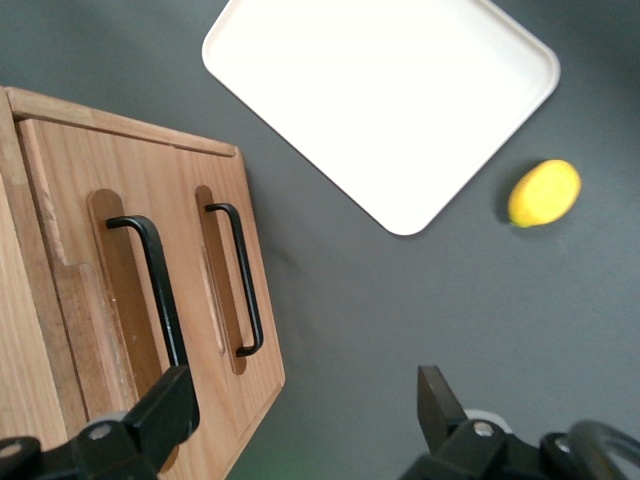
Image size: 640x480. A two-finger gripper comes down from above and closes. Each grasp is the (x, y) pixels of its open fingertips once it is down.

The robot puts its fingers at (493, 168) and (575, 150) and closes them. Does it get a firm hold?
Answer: No

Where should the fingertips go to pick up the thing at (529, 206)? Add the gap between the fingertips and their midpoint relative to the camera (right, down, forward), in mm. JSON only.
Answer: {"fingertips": [[503, 176], [576, 209]], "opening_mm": 89, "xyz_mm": [250, -55, 444]}

